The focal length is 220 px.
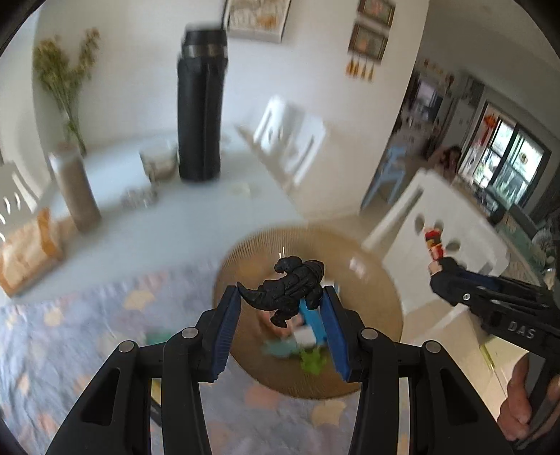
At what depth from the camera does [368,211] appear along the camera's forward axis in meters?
1.928

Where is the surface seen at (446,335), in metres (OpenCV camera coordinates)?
(1.223, 0.772, 1.128)

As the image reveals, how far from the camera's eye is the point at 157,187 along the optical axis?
0.496m

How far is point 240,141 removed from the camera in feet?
2.522

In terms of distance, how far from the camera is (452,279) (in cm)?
12.6

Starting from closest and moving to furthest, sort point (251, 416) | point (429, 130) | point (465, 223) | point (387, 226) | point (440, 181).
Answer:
1. point (251, 416)
2. point (465, 223)
3. point (440, 181)
4. point (387, 226)
5. point (429, 130)

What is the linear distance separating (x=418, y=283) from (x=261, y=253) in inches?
18.62

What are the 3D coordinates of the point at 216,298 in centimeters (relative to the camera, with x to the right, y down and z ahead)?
(-7.6, 8.5, 24.9)

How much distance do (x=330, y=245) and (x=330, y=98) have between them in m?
0.962

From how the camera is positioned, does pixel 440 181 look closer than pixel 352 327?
No

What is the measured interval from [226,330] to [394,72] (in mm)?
1509

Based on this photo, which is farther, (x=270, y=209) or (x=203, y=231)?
(x=270, y=209)

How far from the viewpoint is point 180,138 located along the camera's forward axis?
448 millimetres

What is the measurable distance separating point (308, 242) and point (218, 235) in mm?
173

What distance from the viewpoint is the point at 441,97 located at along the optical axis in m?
2.975

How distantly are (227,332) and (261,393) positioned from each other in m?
0.220

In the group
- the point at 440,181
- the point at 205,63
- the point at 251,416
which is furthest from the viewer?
the point at 440,181

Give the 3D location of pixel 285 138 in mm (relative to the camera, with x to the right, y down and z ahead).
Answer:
(18, -311, 727)

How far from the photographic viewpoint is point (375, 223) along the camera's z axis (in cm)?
182.0

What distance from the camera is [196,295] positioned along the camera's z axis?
315 millimetres

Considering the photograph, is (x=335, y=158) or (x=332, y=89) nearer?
(x=332, y=89)

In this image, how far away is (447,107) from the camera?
3181mm

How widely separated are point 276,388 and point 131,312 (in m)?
0.240
